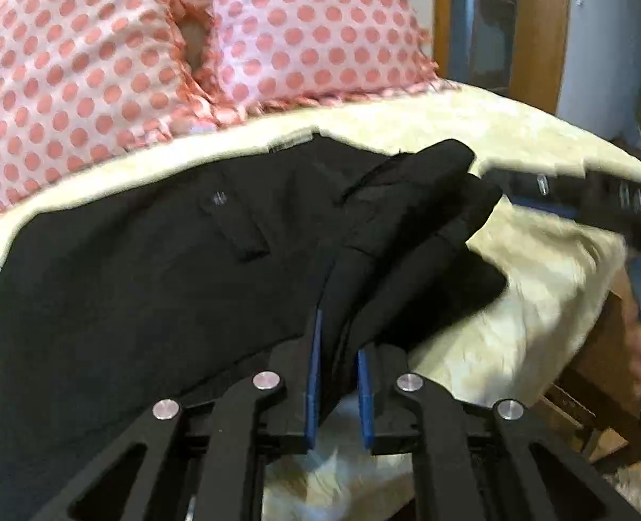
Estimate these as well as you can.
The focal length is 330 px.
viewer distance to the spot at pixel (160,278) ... 167 mm
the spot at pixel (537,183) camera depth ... 130 mm
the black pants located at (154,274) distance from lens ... 169 mm
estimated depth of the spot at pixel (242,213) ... 196 mm
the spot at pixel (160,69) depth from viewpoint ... 380 mm
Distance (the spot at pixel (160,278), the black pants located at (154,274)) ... 6 mm
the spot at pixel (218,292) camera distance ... 154 mm
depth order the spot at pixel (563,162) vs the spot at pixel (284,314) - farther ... The spot at pixel (563,162)
